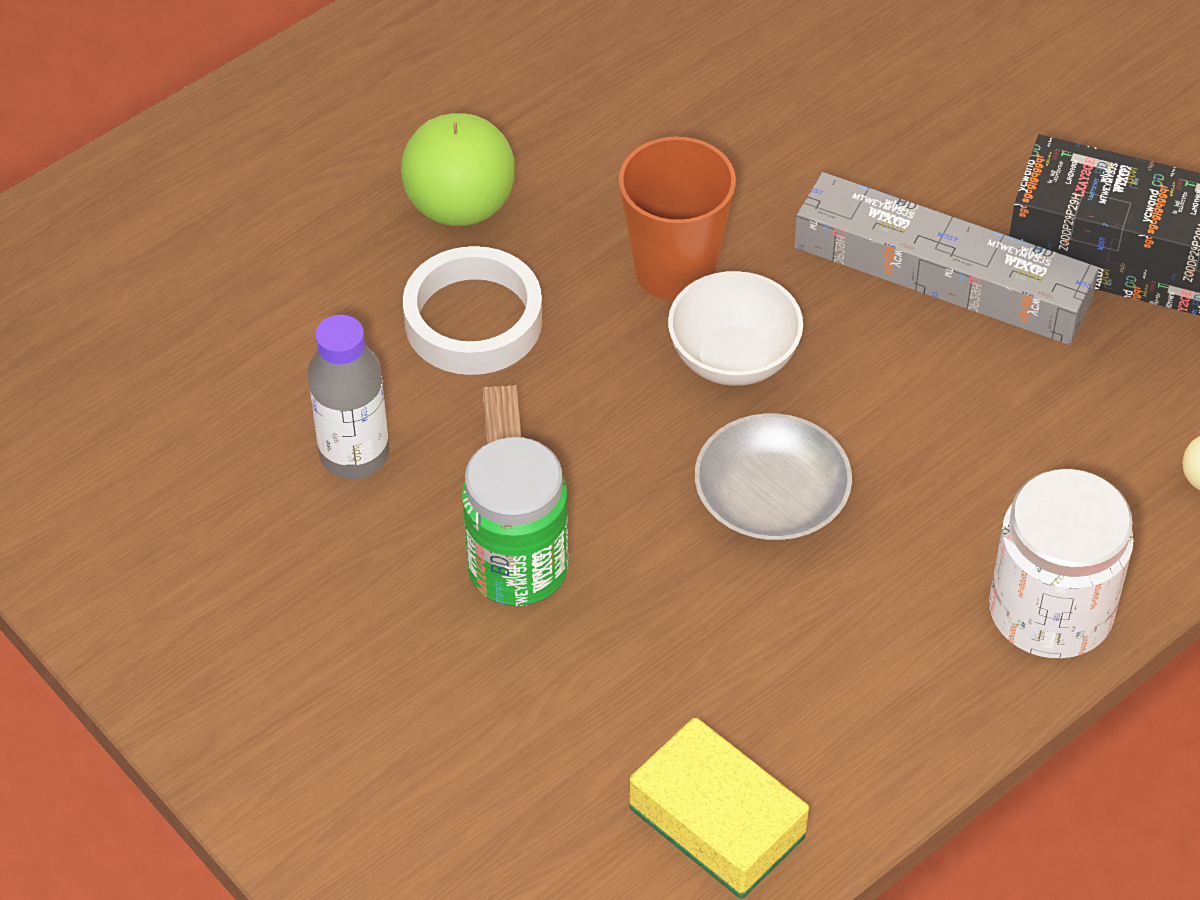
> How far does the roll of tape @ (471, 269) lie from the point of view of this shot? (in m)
1.96 m
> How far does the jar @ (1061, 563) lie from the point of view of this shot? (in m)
1.69 m
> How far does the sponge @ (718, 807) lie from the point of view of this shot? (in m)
1.67 m
